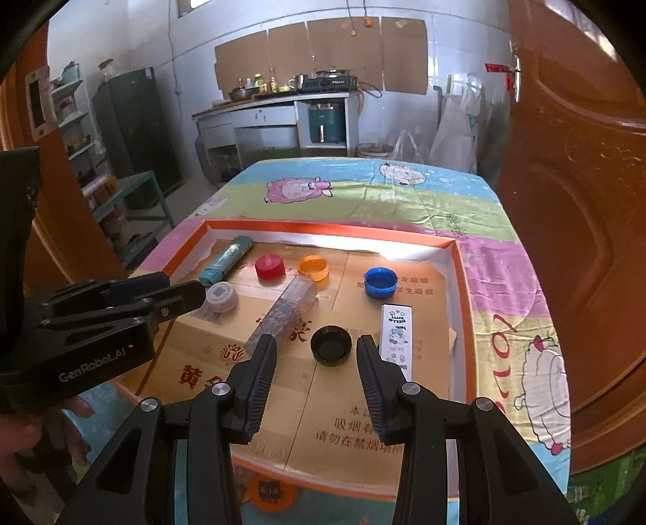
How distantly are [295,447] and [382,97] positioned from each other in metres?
2.023

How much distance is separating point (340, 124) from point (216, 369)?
165.4 cm

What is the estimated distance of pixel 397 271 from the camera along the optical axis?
0.796 ft

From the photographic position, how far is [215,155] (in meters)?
1.756

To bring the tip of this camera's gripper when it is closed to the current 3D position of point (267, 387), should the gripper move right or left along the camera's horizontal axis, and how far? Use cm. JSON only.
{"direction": "left", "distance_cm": 2.2}

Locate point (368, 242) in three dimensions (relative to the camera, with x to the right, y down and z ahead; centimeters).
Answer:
(5.2, -3.6, 25.7)

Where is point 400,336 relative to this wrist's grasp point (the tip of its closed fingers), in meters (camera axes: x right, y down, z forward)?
(0.060, 0.008, 0.046)

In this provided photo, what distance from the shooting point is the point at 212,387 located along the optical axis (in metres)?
0.075

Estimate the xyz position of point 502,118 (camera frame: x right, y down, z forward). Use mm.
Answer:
(1030, -889, 894)

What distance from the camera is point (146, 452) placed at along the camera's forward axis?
0.042 metres

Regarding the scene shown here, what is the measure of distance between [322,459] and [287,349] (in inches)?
3.53

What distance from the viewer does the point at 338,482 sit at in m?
0.119

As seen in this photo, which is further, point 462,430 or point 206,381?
point 206,381

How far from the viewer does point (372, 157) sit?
1528mm

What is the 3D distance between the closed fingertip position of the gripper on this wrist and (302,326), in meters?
0.076

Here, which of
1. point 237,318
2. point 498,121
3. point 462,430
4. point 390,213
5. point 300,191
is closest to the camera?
point 462,430

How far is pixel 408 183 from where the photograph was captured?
401mm

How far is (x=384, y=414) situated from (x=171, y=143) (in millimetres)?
3013

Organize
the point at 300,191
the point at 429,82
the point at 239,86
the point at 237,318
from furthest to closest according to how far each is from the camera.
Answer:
the point at 239,86 → the point at 429,82 → the point at 300,191 → the point at 237,318

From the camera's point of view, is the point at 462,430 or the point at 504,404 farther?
the point at 504,404

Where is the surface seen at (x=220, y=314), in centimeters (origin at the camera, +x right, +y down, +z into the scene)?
(-9.1, 3.5, 21.9)

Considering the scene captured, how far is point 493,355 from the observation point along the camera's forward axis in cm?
16.8

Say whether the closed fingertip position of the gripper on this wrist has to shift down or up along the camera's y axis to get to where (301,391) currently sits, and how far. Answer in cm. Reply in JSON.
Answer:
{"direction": "down", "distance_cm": 4.6}

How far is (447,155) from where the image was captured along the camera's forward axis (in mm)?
1090

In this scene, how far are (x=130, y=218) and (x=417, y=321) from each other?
8.071 feet

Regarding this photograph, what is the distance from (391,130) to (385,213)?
1721mm

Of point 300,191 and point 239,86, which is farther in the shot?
point 239,86
